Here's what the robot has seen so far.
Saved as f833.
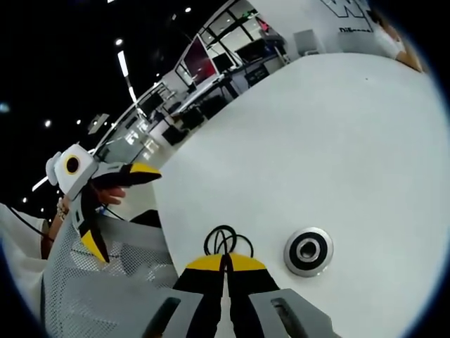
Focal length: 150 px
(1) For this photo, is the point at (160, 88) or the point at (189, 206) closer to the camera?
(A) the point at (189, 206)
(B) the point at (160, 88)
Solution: (A) the point at (189, 206)
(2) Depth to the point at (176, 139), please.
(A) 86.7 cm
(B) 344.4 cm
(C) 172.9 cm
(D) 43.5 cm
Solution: (B) 344.4 cm
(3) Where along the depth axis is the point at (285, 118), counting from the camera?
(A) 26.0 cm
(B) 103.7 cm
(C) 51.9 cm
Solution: (A) 26.0 cm
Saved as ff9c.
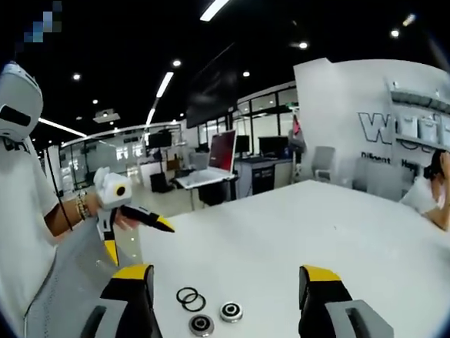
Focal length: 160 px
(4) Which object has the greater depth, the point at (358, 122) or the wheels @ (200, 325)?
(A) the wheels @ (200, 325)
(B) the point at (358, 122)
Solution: (B) the point at (358, 122)
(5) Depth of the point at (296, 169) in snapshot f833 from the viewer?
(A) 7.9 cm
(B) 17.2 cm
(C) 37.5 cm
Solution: (B) 17.2 cm
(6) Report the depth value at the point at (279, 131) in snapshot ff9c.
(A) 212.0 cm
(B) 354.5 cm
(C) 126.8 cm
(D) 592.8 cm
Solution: (B) 354.5 cm
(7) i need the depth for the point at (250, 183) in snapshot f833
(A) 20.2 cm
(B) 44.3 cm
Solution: (A) 20.2 cm
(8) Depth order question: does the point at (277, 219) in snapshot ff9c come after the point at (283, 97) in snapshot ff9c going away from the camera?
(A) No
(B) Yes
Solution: (A) No
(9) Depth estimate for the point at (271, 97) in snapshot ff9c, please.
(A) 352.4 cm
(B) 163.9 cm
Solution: (A) 352.4 cm
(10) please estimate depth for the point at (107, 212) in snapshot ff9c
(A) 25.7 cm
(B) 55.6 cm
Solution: (A) 25.7 cm
